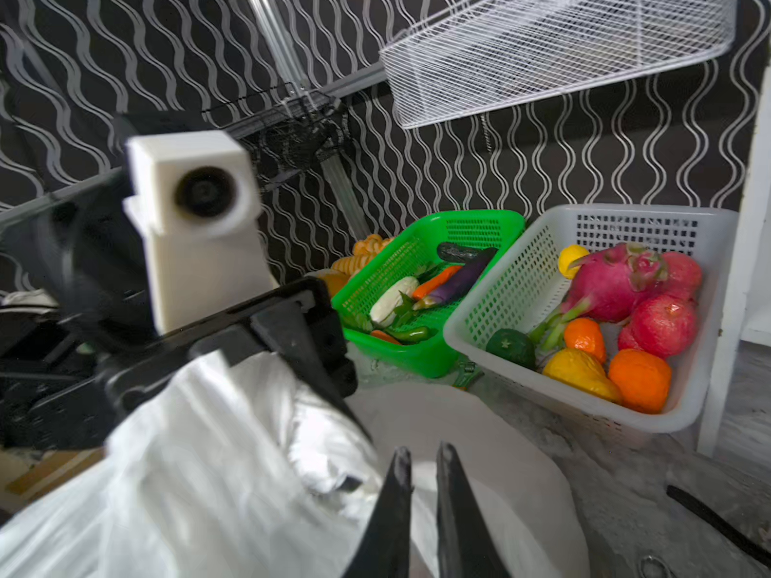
How far into the scene is the white fruit basket @ (517, 294), counting from the camera?
20.2 inches
Need to know: does aligning with the white fruit basket @ (517, 294) require a leftward move of the jaws? Answer yes or no.
No
